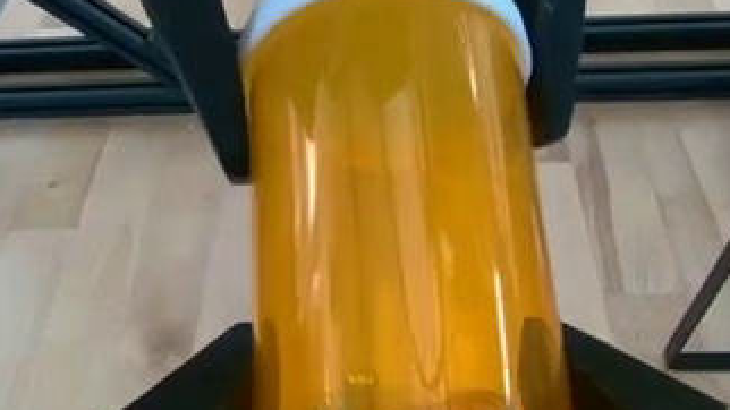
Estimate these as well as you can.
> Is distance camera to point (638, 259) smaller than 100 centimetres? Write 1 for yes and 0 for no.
1
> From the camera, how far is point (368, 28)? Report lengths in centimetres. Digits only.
10.2
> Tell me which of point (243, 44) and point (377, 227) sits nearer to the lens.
point (377, 227)
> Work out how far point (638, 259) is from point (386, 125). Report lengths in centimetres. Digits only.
38.5
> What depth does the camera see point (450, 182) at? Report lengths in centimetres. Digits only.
9.3
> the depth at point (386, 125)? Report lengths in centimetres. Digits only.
9.6
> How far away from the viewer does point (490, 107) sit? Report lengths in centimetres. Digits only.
10.1
